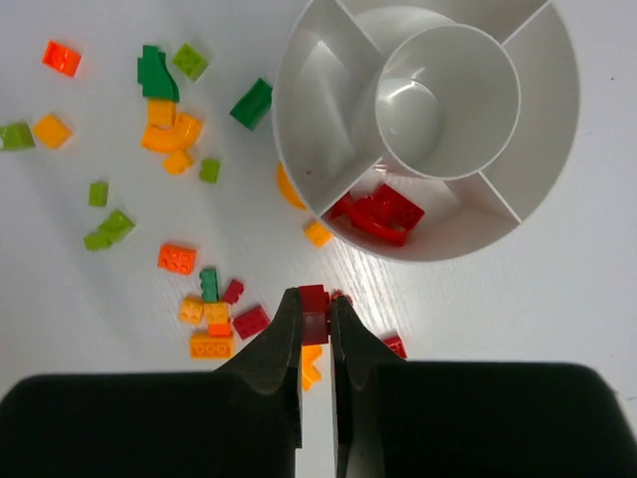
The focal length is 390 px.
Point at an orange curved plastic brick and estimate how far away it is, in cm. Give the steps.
Pixel: (157, 139)
Edge pixels: (143, 146), (201, 124)
Size in pixels = √((201 − 143)² + (146 − 124)²) = 62 px
Actual size ≈ 4.1 cm
Distance = focal length × actual size ÷ size in pixels = 390 × 4.1 ÷ 62 = 25.8 cm
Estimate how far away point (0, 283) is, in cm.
28.3
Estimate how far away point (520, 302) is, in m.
0.307
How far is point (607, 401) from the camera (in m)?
0.033
